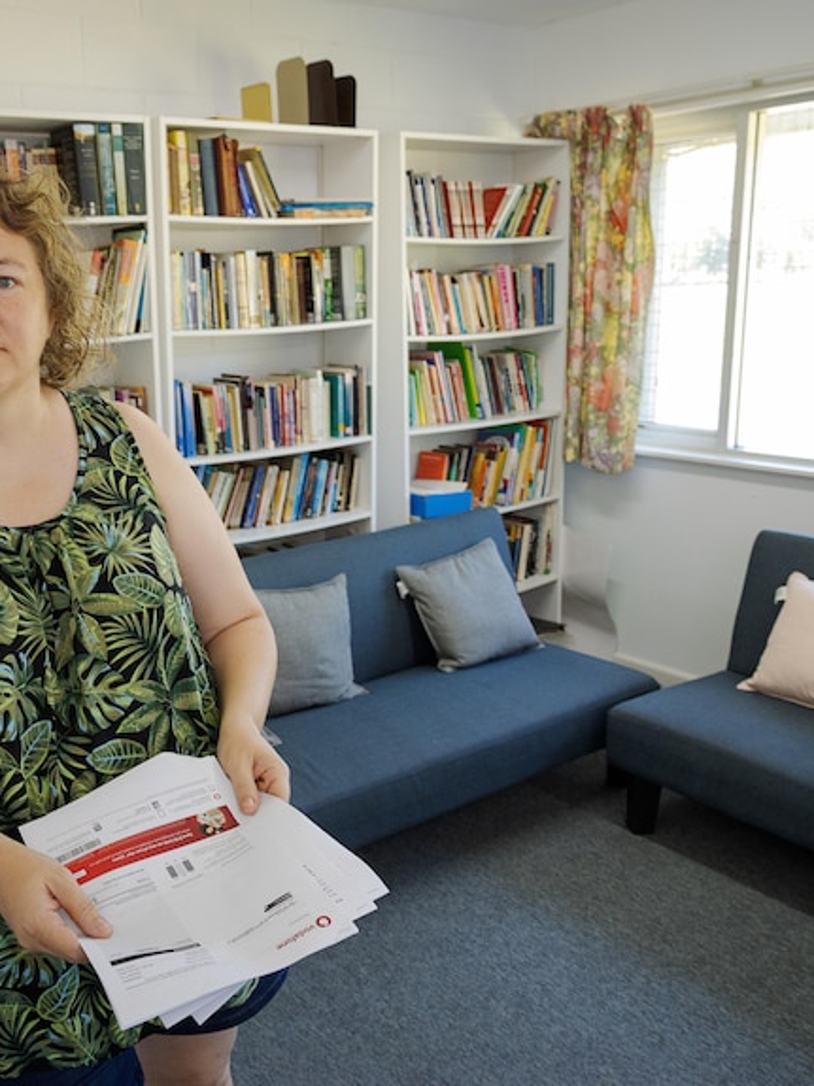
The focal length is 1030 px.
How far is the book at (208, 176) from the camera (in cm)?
316.8
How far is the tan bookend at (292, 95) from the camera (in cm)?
334.0
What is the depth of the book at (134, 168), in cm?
297.7
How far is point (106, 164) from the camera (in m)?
2.926
